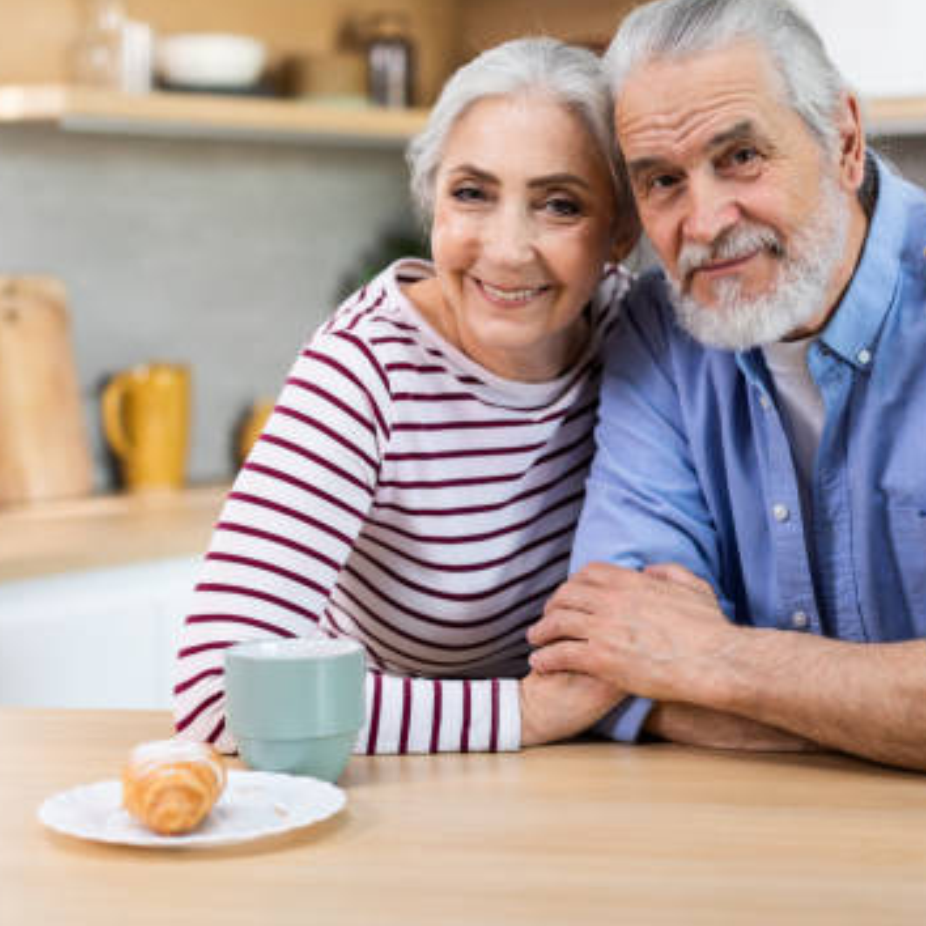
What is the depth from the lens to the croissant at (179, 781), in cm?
119.1
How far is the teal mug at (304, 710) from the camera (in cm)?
130.2
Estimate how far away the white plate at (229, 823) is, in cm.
123.8
